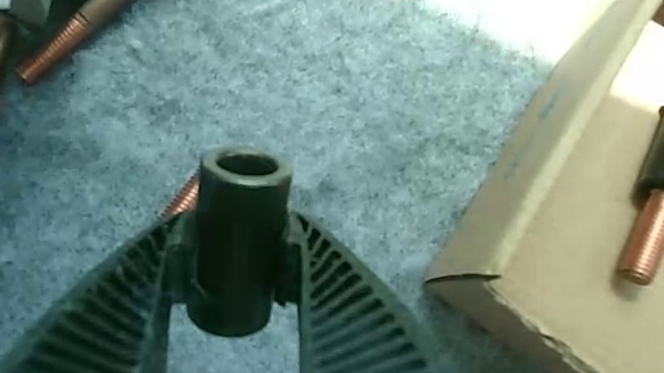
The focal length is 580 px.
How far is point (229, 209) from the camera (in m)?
0.113
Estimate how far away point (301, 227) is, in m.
0.122
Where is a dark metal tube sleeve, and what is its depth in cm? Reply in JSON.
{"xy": [239, 219], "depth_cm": 11.3}
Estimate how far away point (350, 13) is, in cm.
21.5
